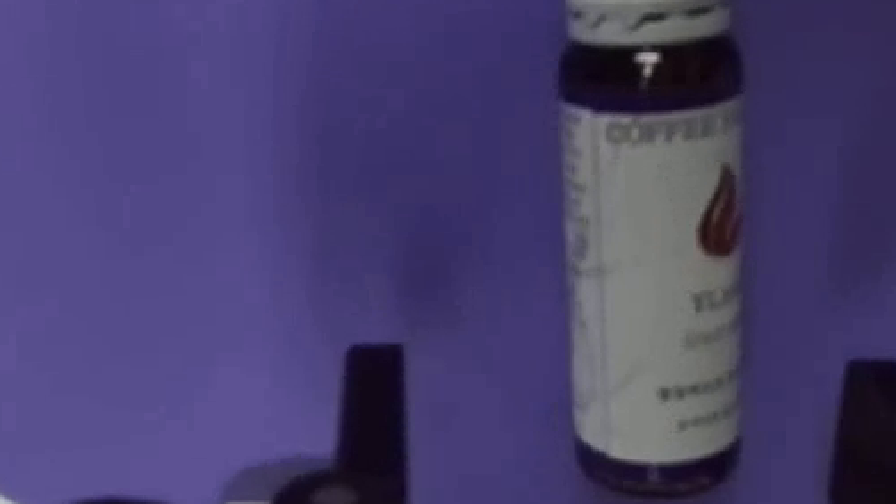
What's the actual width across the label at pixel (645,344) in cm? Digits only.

2.3

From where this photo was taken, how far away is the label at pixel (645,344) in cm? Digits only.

18.1

